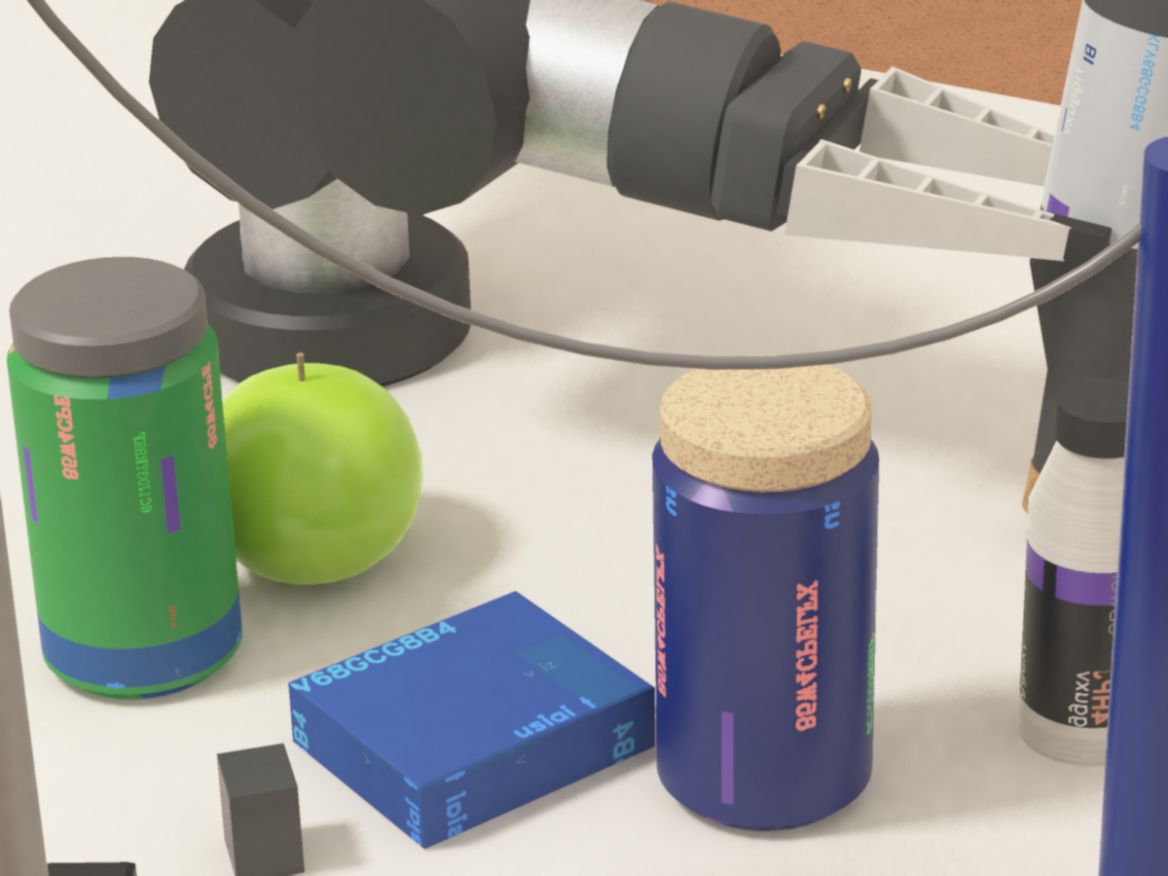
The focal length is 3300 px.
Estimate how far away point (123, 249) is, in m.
1.44
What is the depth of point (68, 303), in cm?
108.2
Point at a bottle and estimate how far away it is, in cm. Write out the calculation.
Pixel: (1074, 576)
Edge pixels: (1058, 761), (1083, 379)
Size in pixels = √((1083 − 1058)² + (761 − 379)²) = 383 px
Physical size ≈ 12.9 cm
Depth = focal length × physical size / size in pixels = 3300 × 12.9 / 383 = 111.1 cm
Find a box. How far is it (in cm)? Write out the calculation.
Pixel: (471, 717)
Edge pixels: (333, 774), (615, 661)
Size in pixels = √((615 − 333)² + (774 − 661)²) = 304 px
Physical size ≈ 10.0 cm
Depth = focal length × physical size / size in pixels = 3300 × 10.0 / 304 = 108.6 cm
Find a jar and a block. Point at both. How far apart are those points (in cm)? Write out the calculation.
Jar: at (125, 476), depth ≈ 108.0 cm
Block: at (261, 812), depth ≈ 102.3 cm
Gap across the image ≈ 11.5 cm
Depth gap = 108.0 − 102.3 = 5.7 cm
Distance = √(gap across the image² + depth gap²) = √(11.5² + 5.7²) = 12.8 cm
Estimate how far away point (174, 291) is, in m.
1.09
